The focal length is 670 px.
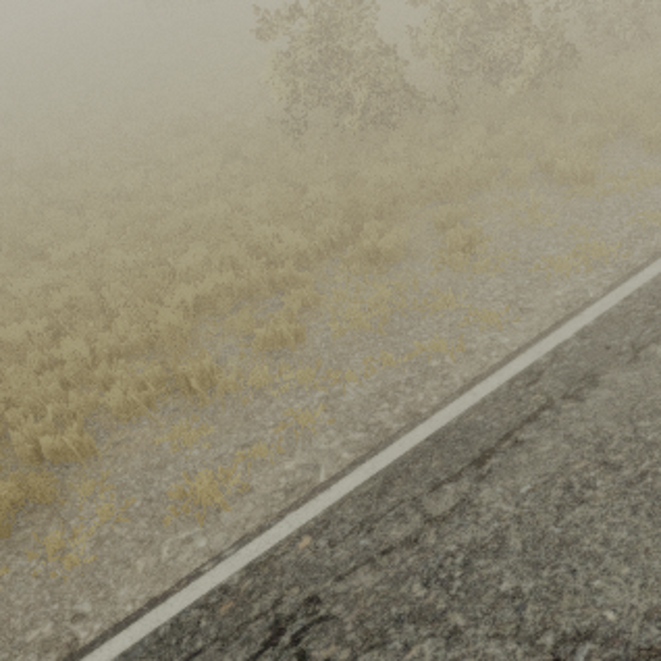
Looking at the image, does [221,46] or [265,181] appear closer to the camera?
[265,181]

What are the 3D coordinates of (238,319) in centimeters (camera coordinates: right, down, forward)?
(-113, -14, 791)

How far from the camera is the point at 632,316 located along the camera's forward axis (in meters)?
6.82

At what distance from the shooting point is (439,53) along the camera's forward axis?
12341mm

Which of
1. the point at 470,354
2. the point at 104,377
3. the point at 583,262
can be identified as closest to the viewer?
the point at 470,354

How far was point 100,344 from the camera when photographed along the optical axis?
321 inches

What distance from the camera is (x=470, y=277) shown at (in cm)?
820

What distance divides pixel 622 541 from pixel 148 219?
30.5 ft

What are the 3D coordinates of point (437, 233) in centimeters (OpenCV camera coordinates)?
(143, -133, 936)

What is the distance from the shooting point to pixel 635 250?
811 cm

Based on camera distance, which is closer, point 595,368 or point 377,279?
point 595,368

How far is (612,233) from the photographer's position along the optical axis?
28.1ft

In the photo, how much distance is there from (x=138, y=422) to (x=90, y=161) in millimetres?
10235

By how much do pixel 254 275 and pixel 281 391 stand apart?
2.28 meters

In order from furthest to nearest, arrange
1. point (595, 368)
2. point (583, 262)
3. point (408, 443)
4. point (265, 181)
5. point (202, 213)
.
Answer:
point (265, 181) → point (202, 213) → point (583, 262) → point (595, 368) → point (408, 443)

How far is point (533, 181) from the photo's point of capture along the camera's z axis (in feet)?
33.5

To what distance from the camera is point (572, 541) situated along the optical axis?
186 inches

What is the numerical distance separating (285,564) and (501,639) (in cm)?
159

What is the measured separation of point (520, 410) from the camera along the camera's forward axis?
595cm

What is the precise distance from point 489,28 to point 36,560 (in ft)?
38.7

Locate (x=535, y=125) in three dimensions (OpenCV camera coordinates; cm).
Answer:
(342, -347, 1173)

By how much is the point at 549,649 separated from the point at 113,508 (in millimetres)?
3703

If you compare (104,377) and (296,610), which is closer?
(296,610)
